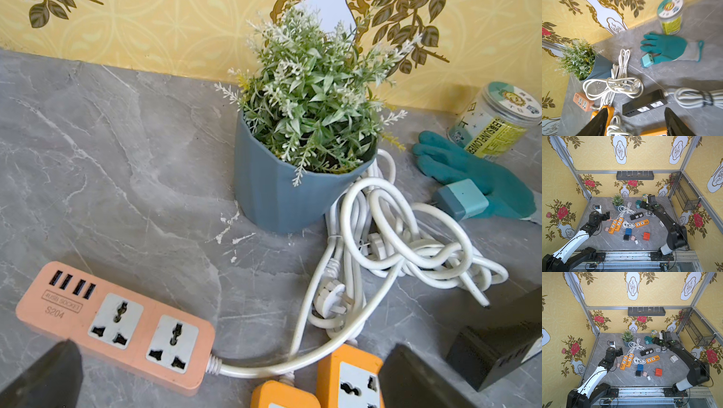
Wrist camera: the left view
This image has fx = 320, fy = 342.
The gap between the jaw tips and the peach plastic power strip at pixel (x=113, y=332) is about 19 centimeters.
